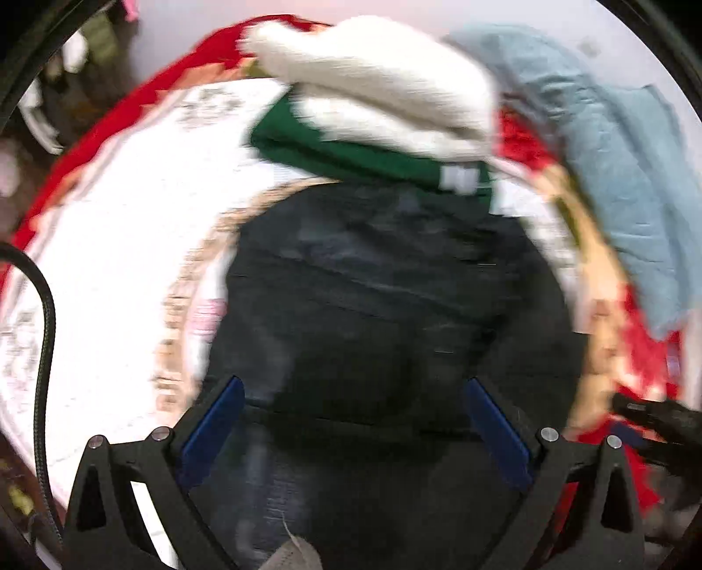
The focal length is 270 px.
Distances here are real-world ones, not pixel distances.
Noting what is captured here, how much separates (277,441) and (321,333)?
0.299 feet

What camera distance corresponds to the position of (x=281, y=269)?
0.727ft

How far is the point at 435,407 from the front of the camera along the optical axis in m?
0.197

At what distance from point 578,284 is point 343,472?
51.2 centimetres

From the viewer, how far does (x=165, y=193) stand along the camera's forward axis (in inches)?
10.95

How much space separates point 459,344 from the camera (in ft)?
0.744

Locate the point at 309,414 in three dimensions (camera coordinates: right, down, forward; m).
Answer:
(-0.035, 0.088, 0.181)

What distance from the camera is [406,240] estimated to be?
25.5 cm

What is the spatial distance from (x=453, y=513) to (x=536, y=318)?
206 millimetres

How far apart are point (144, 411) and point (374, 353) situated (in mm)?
252

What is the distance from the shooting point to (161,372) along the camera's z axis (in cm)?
21.6

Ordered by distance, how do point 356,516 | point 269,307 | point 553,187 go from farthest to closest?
point 553,187 > point 269,307 > point 356,516

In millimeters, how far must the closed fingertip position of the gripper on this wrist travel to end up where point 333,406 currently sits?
76

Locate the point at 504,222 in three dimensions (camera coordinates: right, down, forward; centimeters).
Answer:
(17.8, -8.8, 28.0)

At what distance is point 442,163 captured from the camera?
11.32 inches

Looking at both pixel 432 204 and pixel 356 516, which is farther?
pixel 432 204

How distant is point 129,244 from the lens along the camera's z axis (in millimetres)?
246

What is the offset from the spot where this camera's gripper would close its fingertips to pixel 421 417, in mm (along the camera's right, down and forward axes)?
(52, 63, 62)

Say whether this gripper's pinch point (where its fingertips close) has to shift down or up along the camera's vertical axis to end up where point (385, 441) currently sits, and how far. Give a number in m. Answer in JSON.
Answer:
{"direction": "down", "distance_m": 0.076}

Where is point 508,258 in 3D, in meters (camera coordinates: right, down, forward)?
(0.173, -0.041, 0.268)

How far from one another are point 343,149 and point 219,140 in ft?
0.697

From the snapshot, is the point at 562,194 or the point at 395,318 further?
the point at 562,194

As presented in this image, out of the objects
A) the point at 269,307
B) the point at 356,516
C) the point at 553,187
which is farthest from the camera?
the point at 553,187

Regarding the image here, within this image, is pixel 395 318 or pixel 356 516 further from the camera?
pixel 395 318

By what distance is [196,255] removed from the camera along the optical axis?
26.5cm

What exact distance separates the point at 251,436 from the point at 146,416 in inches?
5.92

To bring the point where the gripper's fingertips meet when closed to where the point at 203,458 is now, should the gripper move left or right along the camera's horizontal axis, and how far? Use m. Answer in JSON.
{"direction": "left", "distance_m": 0.050}
